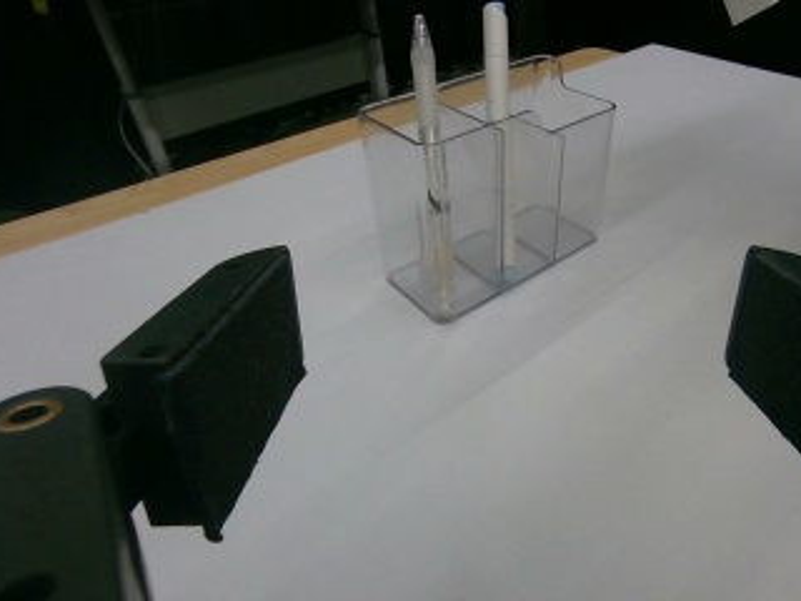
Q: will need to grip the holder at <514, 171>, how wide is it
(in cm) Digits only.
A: 13.3
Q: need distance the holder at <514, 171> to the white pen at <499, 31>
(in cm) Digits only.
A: 7.7
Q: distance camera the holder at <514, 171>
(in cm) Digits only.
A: 26.5
